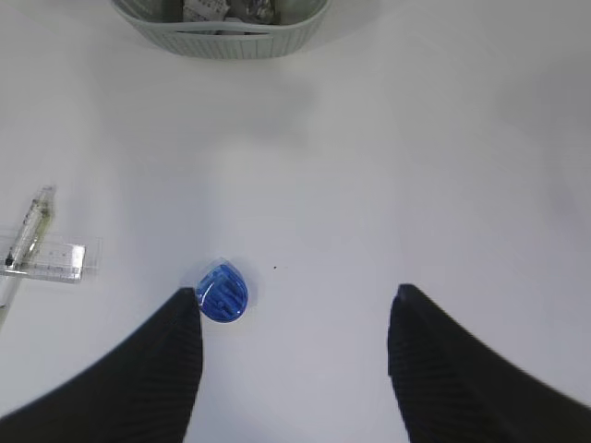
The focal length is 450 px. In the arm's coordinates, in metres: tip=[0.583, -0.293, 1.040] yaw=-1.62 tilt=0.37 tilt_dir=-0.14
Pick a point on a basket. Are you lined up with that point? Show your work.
Basket: at (302, 27)
Going straight down, the gripper lands at: (275, 218)
Offset right in the picture ≈ 0.016 m
Offset up in the picture ≈ 0.127 m
Picture right, in the arm's axes = (cos(yaw), sin(yaw)) = (cos(-1.62), sin(-1.62)) = (-0.049, -0.999)
Picture up, in the arm's axes = (-sin(yaw), cos(yaw)) = (0.999, -0.049)
Move = offset right × picture right + offset up × picture up = 0.016 × (-0.049, -0.999) + 0.127 × (0.999, -0.049) = (0.126, -0.022) m
Target = tip + move = (0.583, -0.293) + (0.126, -0.022) = (0.709, -0.315) m
Length of the move = √(0.126² + (-0.022)²) = 0.128 m
Lined up (within 0.02 m)? 0.128 ≥ 0.02, so no
